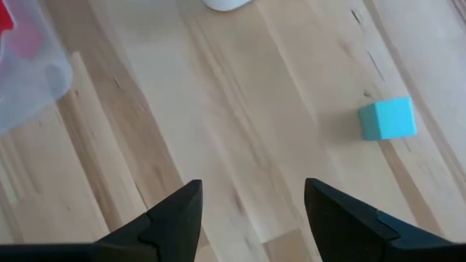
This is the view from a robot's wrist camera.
[INFO] the small teal block vertical alignment error from the tool axis, hand camera (inches; count up as positive): +0.1
[INFO] side shift to align with the small teal block (inches; count right as positive): +4.4
[INFO] gripper advance needed to reach the small teal block (inches): 4.1
